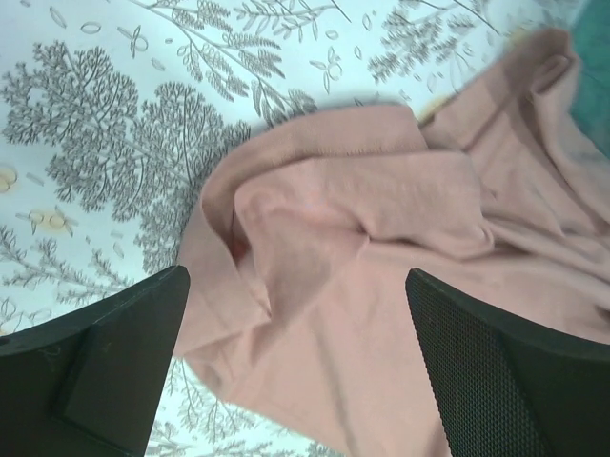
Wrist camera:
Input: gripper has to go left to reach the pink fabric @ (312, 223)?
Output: No
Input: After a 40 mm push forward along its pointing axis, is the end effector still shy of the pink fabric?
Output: Yes
